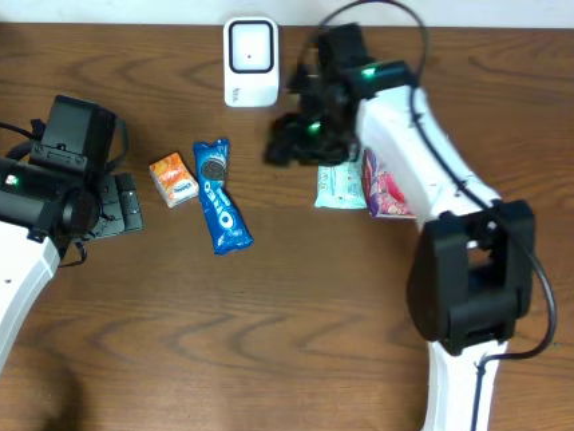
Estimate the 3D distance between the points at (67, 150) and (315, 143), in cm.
37.6
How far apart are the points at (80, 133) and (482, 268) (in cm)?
38.2
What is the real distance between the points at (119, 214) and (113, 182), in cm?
3.5
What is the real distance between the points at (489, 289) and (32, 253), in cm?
39.3
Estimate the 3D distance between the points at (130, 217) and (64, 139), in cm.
16.5
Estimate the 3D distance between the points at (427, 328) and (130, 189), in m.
0.34
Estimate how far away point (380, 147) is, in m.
0.63
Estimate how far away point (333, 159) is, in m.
0.83
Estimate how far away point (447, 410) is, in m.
0.62
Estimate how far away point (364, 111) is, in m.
0.64
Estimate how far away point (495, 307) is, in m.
0.54
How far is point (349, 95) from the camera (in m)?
0.66
